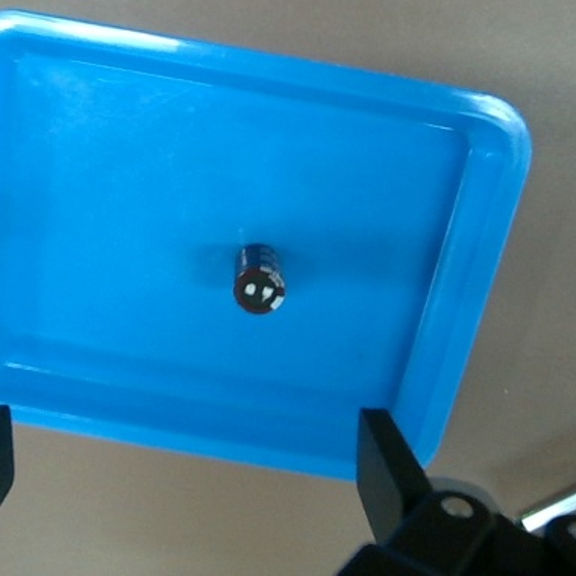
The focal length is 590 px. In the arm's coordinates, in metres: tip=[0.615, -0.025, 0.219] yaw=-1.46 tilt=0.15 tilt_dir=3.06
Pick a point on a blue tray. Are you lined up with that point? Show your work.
Blue tray: pixel (120, 158)
Where the gripper would land: (215, 231)
Gap right in the picture ≈ -0.058 m
Gap up in the picture ≈ 0.049 m
Picture right, in the arm's axes = (cos(yaw), sin(yaw)) = (cos(-1.46), sin(-1.46)) = (0.111, -0.994)
Picture up, in the arm's axes = (-sin(yaw), cos(yaw)) = (0.994, 0.111)
Move = gap right × picture right + gap up × picture up = -0.058 × (0.111, -0.994) + 0.049 × (0.994, 0.111) = (0.042, 0.063) m
New position = tip + move = (0.615, -0.025) + (0.042, 0.063) = (0.657, 0.038) m
Length of the move = √(0.042² + 0.063²) = 0.076 m
Lined up (within 0.02 m)? 0.076 ≥ 0.02, so no
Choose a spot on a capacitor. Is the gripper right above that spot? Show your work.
Capacitor: pixel (258, 281)
Where the gripper would land: (215, 231)
Gap right in the picture ≈ 0.026 m
Gap up in the picture ≈ -0.017 m
Picture right, in the arm's axes = (cos(yaw), sin(yaw)) = (cos(-1.46), sin(-1.46)) = (0.111, -0.994)
Picture up, in the arm's axes = (-sin(yaw), cos(yaw)) = (0.994, 0.111)
Move = gap right × picture right + gap up × picture up = 0.026 × (0.111, -0.994) + (-0.017) × (0.994, 0.111) = (-0.014, -0.028) m
New position = tip + move = (0.615, -0.025) + (-0.014, -0.028) = (0.601, -0.053) m
Length of the move = √((-0.014)² + (-0.028)²) = 0.031 m
Lined up (within 0.02 m)? 0.031 ≥ 0.02, so no
